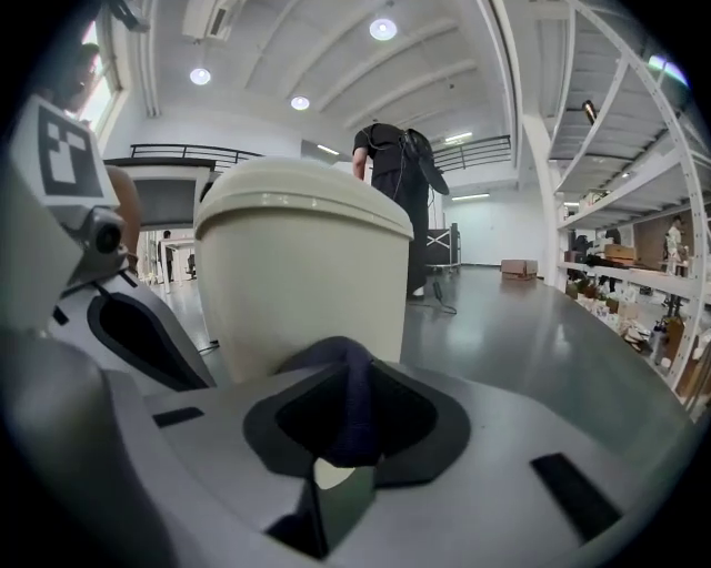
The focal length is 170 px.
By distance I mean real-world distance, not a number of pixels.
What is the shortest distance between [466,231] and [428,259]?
344.8 centimetres

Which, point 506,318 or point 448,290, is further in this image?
point 448,290

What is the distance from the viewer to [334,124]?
16.866ft

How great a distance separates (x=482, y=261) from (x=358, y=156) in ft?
17.177

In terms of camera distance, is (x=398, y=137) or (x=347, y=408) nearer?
(x=347, y=408)

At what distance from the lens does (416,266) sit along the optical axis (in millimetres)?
1237

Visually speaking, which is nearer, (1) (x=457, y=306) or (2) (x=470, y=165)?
(1) (x=457, y=306)

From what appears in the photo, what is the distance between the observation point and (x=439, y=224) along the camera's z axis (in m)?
3.163

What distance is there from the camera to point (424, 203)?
1148mm

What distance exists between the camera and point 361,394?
0.095 meters

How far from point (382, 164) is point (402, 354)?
121.3 centimetres

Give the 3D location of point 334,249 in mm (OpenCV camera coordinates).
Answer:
(-17, -24, 132)

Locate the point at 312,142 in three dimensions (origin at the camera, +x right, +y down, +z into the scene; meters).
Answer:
(-1.695, -5.312, 5.319)

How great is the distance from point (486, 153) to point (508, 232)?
236.3 centimetres

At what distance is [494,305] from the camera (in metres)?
0.995

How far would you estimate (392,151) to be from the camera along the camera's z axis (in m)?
1.014

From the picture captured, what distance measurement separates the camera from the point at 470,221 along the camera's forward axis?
180.69 inches

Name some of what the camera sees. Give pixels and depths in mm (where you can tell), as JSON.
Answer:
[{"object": "bin wall", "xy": [301, 279]}, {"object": "cloth", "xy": [347, 405], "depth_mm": 93}]
